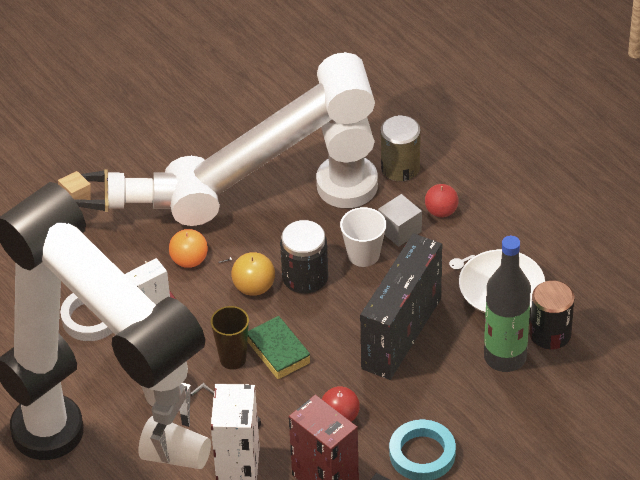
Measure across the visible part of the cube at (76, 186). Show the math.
Real span ≈ 5.8 cm
Opposite edges: (66, 176), (89, 198)
Span in pixels = √((89 − 66)² + (198 − 176)²) = 32 px
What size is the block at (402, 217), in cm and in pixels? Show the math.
Real span ≈ 7.4 cm
Opposite edges: (385, 229), (418, 208)
Span in pixels = √((418 − 385)² + (229 − 208)²) = 39 px
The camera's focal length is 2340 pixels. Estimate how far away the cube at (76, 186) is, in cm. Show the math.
Distance = focal length × real span / span in pixels = 2340 × 5.8 / 32 = 424.1 cm
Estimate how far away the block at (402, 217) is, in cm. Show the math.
Distance = focal length × real span / span in pixels = 2340 × 7.4 / 39 = 444.0 cm
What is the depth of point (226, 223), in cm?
437.8
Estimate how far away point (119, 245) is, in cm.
434.9
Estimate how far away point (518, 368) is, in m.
4.13
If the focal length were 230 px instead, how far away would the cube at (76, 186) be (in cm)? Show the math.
Distance = focal length × real span / span in pixels = 230 × 5.8 / 32 = 41.7 cm
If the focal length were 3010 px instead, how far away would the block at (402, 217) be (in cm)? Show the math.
Distance = focal length × real span / span in pixels = 3010 × 7.4 / 39 = 571.1 cm
